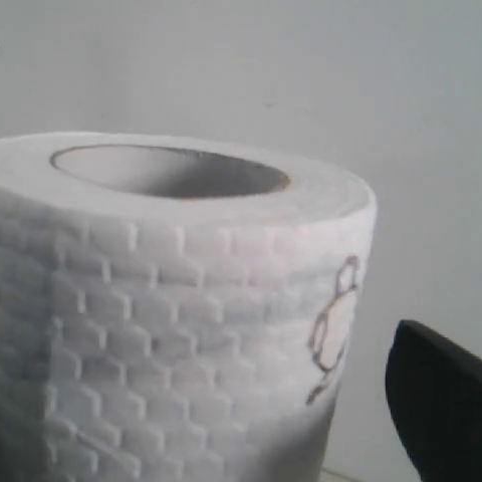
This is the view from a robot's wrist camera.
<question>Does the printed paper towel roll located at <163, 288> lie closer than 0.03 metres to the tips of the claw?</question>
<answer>no</answer>
